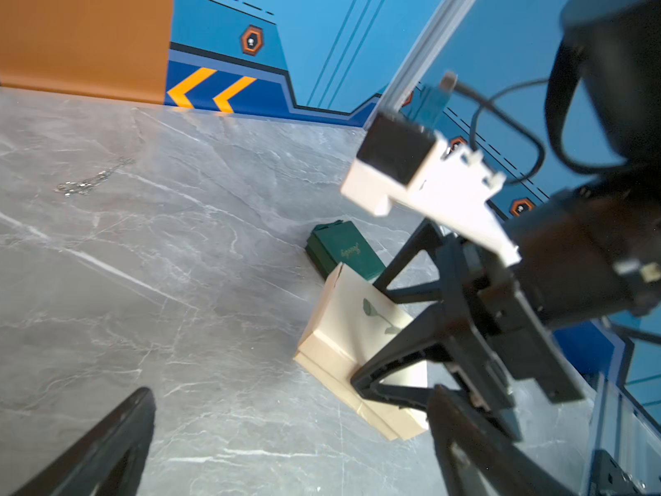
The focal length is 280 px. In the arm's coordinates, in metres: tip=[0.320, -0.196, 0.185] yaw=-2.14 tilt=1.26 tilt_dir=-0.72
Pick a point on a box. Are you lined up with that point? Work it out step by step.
Box: at (355, 323)
Spot straight below the gripper: (195, 466)
Offset right in the picture ≈ 0.071 m
Offset up in the picture ≈ 0.066 m
Picture right, in the arm's axes = (cos(yaw), sin(yaw)) = (cos(-2.14), sin(-2.14)) = (-0.539, -0.842)
Picture up, in the arm's axes = (-sin(yaw), cos(yaw)) = (0.842, -0.539)
Move = offset right · picture right + offset up · picture up = 0.071 · (-0.539, -0.842) + 0.066 · (0.842, -0.539) = (0.017, -0.095) m
Target = tip + move = (0.320, -0.196) + (0.017, -0.095) = (0.337, -0.291) m
Length of the move = √(0.017² + (-0.095)²) = 0.097 m
Lined up (within 0.02 m)? 0.097 ≥ 0.02, so no
